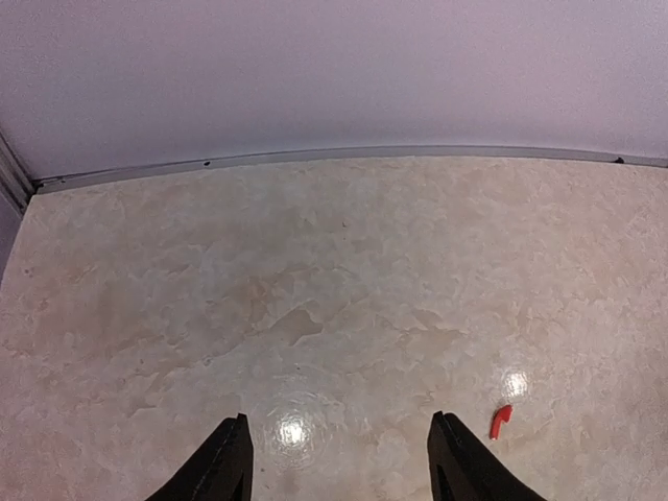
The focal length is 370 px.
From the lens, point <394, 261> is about 342 mm away.
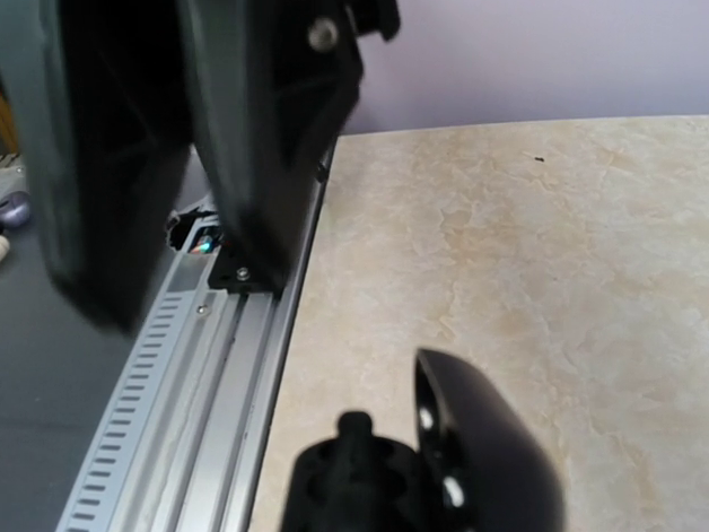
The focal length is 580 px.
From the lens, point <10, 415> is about 416 mm away.
